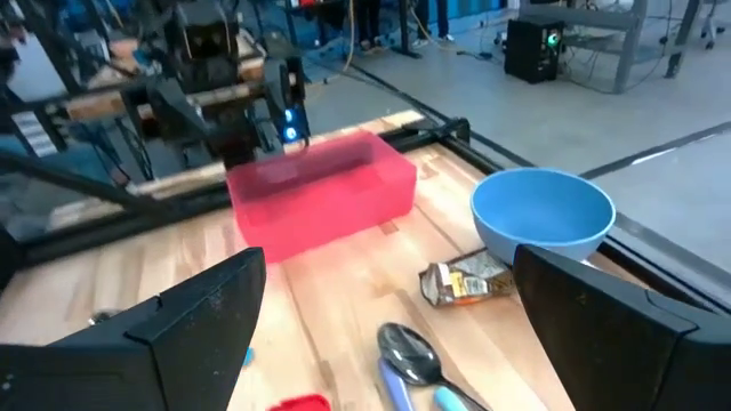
How much distance separates the camera from the spot at x=434, y=364?
(A) 70 centimeters
(B) 34 centimeters
B
Estimate depth: the spot at x=401, y=206.
(A) 171 centimeters
(B) 54 centimeters
(C) 306 centimeters
(D) 96 centimeters
B
Quick one: depth of the spot at x=475, y=54?
(A) 428 centimeters
(B) 874 centimeters
A
Is the spot at x=26, y=172 set back farther from the camera than the spot at x=593, y=276?
(A) No
(B) Yes
B
